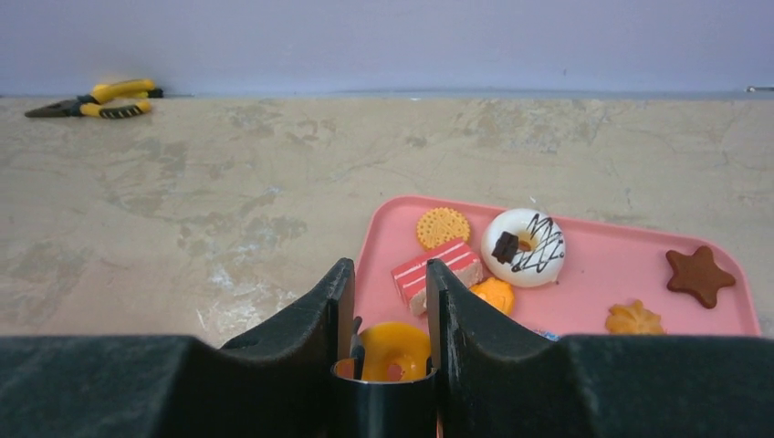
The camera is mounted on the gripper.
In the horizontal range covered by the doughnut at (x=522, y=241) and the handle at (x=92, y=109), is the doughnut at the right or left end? right
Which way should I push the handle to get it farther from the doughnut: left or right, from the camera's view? left
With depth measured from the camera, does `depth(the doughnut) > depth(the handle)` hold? no
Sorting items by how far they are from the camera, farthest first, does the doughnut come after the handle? yes
